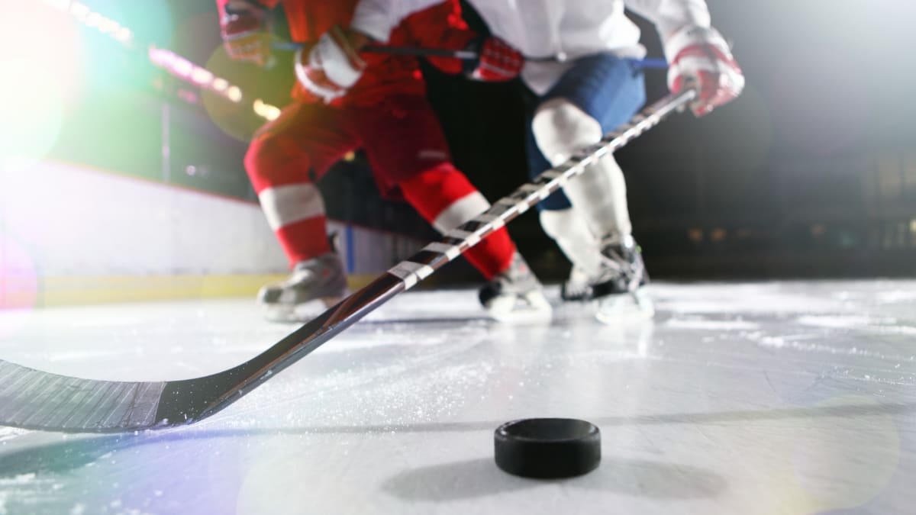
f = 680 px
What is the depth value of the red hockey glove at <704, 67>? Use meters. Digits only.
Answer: 1.855
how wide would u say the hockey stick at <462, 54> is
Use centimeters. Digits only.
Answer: 2.6
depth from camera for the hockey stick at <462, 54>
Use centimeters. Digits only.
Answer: 215.6
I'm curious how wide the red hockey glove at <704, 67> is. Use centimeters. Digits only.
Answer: 19.5
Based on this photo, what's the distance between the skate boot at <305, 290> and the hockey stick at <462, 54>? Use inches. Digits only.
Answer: 34.9
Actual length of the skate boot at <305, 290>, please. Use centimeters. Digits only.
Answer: 27.7
